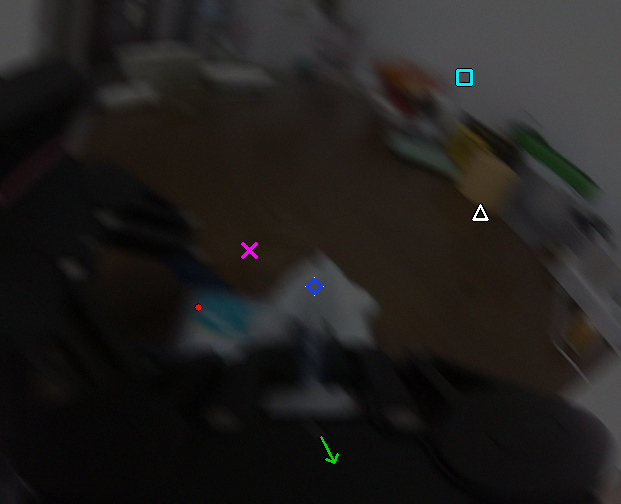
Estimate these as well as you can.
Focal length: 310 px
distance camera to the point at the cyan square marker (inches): 23.7
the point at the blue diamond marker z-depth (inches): 6.4
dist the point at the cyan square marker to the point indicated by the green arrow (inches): 32.2
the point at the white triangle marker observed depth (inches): 17.2
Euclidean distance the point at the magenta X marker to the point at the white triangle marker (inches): 14.8
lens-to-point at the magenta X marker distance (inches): 10.1
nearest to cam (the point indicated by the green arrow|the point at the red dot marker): point indicated by the green arrow
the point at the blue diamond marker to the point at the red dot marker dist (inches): 2.8
